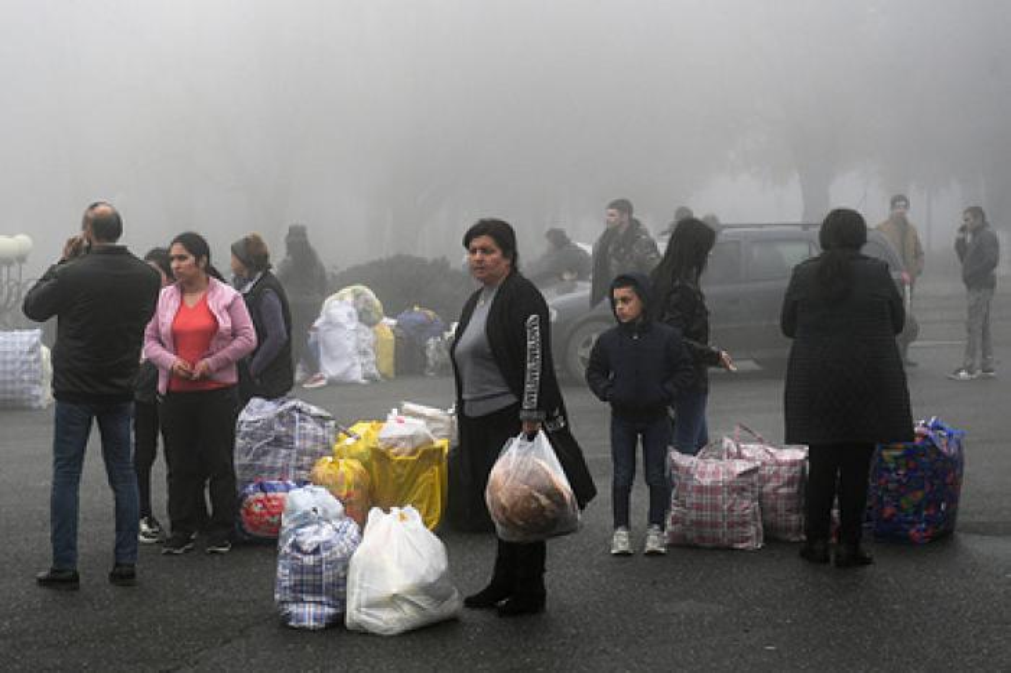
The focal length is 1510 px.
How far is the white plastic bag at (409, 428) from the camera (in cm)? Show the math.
Edges: (382, 423), (432, 443)
Real span ~ 29.3 cm
Apparent span = sqrt((432 - 382)**2 + (443 - 423)**2) = 54 px
Distance = focal length * real span / apparent span = 1510 * 29.3 / 54 = 819.3 cm
